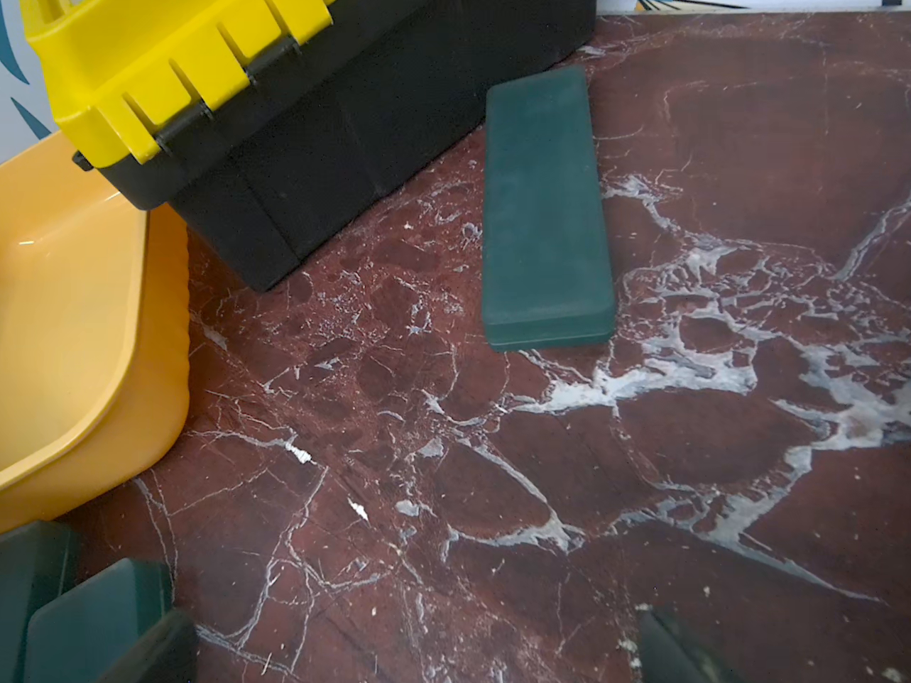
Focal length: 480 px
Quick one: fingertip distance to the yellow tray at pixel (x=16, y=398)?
Approximately 43.8 cm.
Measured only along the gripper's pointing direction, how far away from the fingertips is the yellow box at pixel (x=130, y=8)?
Approximately 20.1 cm.
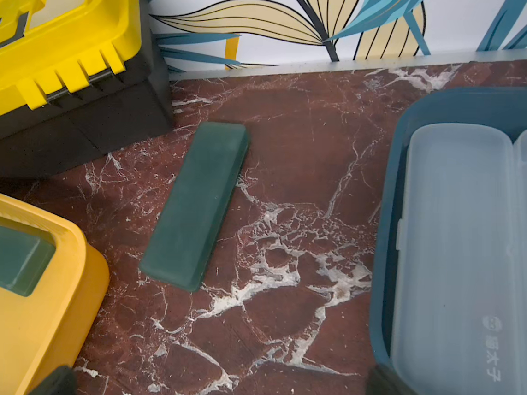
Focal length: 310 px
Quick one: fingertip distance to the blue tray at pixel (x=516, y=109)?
Approximately 32.2 cm.
